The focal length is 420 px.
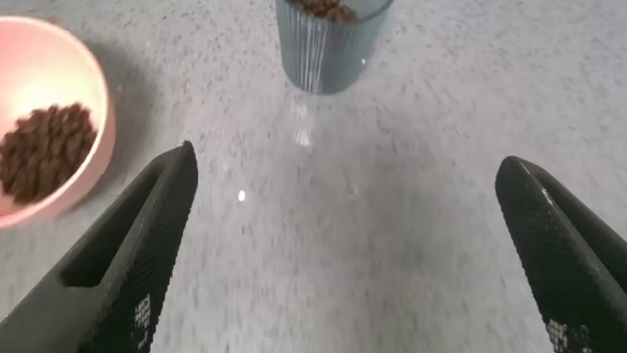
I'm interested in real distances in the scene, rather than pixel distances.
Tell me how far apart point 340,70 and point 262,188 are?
11.0cm

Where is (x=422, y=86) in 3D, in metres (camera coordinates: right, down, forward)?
(0.096, -0.080, 0.370)

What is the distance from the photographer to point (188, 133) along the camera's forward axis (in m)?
0.342

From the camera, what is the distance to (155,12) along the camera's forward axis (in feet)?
1.233

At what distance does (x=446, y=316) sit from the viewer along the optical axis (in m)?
0.310

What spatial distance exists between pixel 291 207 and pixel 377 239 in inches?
2.82

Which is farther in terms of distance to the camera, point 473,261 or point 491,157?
point 491,157

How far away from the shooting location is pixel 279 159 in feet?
1.120

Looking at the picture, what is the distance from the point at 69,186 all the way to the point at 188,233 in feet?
0.306

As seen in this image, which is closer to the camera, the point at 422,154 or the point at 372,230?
the point at 372,230

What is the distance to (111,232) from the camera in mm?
88

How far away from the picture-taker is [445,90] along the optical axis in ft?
1.216

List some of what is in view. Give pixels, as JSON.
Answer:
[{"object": "cup", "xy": [333, 15]}]

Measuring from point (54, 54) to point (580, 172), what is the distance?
0.431 metres

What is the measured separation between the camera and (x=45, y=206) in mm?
246

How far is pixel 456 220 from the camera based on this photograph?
1.096 ft

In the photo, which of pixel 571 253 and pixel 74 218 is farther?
pixel 74 218

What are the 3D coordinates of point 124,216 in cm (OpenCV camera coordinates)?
(-4.2, 0.9, 9.2)
